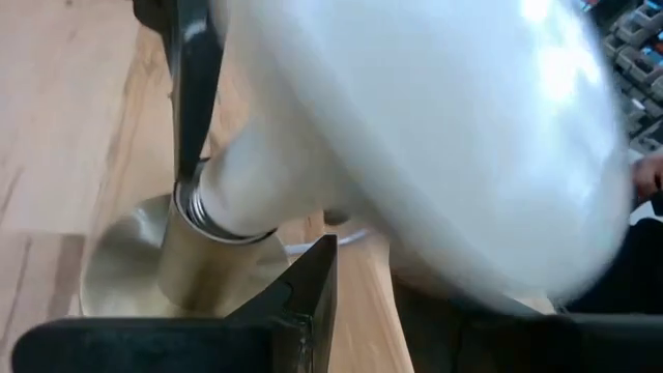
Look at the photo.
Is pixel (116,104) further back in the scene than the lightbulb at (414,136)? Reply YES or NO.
YES
